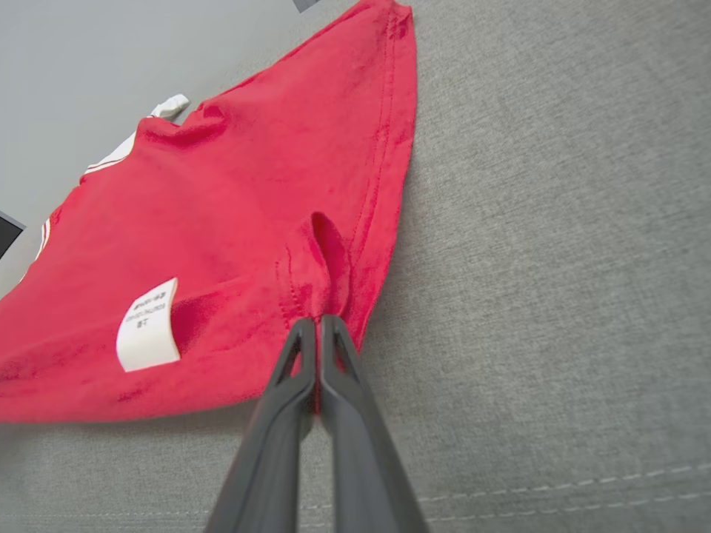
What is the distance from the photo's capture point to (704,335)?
9.9cm

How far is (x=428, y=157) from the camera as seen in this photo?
169 millimetres

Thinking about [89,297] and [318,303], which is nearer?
[318,303]

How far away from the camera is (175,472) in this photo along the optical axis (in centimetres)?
14.5

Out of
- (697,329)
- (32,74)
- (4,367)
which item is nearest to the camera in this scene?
(697,329)

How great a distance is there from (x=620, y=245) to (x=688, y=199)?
22 millimetres

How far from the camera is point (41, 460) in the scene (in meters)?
0.193

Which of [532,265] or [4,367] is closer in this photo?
[532,265]

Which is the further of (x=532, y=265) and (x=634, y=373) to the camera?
(x=532, y=265)

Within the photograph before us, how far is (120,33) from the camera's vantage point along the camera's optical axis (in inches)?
25.38

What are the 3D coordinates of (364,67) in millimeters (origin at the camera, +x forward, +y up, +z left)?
(215, 111, -4)

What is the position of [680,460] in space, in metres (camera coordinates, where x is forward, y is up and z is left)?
(0.087, -0.045, -0.076)

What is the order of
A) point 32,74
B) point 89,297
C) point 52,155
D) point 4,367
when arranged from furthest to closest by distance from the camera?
point 52,155 > point 32,74 > point 89,297 > point 4,367

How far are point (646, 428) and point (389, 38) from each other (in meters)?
0.217

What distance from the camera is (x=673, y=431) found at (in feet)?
0.298

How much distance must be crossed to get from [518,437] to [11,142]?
112.6cm

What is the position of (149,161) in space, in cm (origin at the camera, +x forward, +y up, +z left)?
(30.5, 9.2, 17.8)

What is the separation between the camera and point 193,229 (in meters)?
0.210

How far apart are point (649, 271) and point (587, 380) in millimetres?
37

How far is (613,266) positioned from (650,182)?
3.1cm

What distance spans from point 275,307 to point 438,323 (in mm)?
58

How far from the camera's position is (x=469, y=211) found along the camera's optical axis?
0.484 feet

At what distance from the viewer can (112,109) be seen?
29.23 inches
